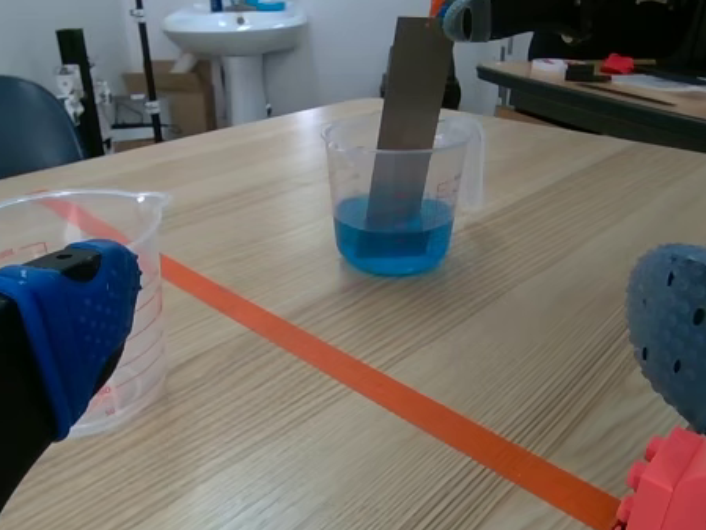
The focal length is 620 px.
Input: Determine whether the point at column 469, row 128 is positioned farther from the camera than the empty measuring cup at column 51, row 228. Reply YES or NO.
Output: YES
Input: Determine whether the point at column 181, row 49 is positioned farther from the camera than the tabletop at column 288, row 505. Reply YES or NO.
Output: YES
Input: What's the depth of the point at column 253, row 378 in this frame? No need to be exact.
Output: That's 30 cm.
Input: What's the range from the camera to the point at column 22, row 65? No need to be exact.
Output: That's 212 cm.
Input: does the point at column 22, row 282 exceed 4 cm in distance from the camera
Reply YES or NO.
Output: YES
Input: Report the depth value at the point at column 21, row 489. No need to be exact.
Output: I'd estimate 23 cm.
